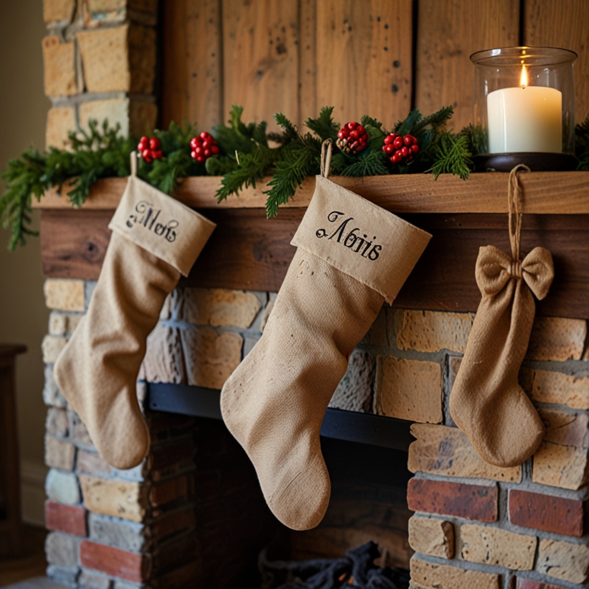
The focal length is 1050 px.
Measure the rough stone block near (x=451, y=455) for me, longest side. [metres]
0.16 m
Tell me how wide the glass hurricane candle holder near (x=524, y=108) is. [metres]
0.13 m
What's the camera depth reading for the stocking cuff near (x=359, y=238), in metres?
1.45 m
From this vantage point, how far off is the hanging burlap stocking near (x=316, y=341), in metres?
1.46 m
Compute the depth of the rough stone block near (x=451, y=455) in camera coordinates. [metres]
1.49 m
